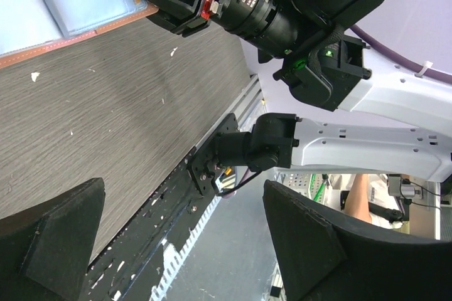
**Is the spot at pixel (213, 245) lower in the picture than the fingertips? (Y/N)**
Y

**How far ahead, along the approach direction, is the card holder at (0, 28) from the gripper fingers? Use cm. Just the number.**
8.9

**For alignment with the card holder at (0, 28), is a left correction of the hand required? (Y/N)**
Y

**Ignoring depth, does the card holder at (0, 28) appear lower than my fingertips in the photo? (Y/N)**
N

